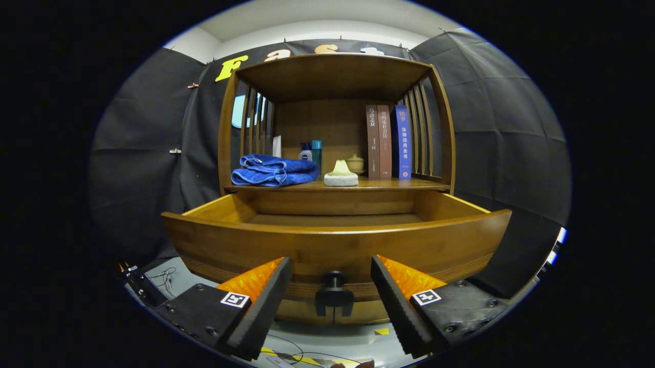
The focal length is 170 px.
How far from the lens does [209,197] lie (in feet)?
3.321

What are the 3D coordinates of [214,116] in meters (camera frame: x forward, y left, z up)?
(0.893, 0.866, 0.634)

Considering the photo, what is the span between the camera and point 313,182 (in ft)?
1.363

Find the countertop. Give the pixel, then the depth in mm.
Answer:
(388, 185), 338 mm

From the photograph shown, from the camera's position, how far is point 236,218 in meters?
0.350

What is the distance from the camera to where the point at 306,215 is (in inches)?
17.65

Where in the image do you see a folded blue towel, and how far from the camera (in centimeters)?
(273, 171), 35.5 centimeters

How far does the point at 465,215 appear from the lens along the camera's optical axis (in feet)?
0.741

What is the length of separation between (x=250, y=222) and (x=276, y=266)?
0.331m

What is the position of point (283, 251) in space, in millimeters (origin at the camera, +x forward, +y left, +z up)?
(154, 48, -70)

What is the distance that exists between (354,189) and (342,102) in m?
0.506

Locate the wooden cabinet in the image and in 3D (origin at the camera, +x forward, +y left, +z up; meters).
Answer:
(335, 82), at (0.442, -0.016, 0.412)

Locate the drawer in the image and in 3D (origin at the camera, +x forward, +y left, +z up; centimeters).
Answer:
[335, 239], at (15.0, -0.4, -5.3)

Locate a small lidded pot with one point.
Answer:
[354,164]

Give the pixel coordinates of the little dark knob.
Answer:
(334, 293)

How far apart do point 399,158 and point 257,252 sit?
1.527 feet

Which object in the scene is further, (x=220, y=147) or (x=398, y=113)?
(x=398, y=113)

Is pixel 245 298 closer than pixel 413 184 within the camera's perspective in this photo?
Yes

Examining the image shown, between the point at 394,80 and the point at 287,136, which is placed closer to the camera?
the point at 394,80

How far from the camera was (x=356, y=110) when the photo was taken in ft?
2.018

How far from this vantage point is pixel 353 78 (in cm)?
41.4

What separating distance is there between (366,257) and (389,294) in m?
0.069

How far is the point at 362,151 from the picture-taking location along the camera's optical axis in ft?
2.130
